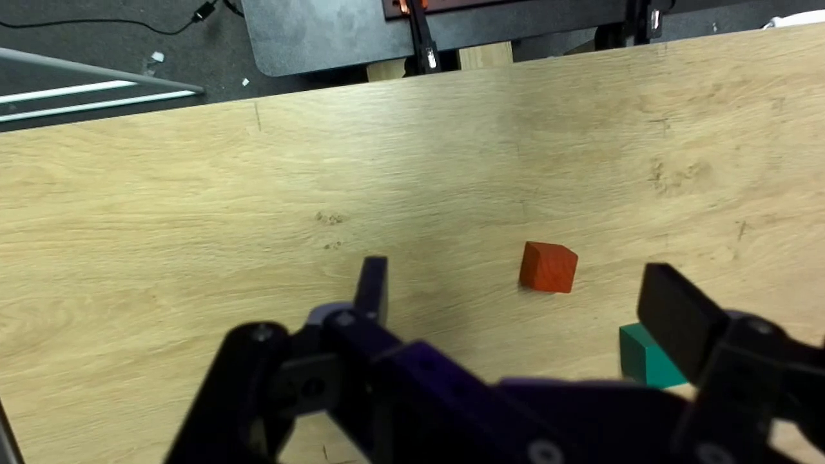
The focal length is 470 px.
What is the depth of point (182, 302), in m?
0.448
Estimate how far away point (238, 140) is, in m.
0.422
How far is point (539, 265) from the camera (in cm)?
45.8
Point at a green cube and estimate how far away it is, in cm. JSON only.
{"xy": [647, 357], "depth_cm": 47.8}
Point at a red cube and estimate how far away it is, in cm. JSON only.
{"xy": [550, 267], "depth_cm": 45.8}
